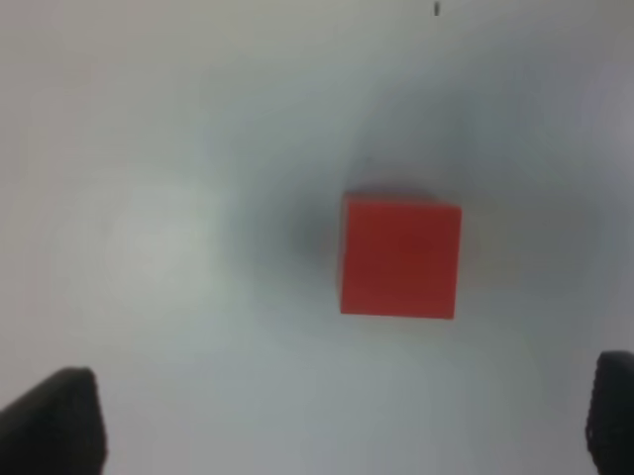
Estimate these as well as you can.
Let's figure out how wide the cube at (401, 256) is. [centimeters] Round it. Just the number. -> 4
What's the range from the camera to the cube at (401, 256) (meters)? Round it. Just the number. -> 0.20
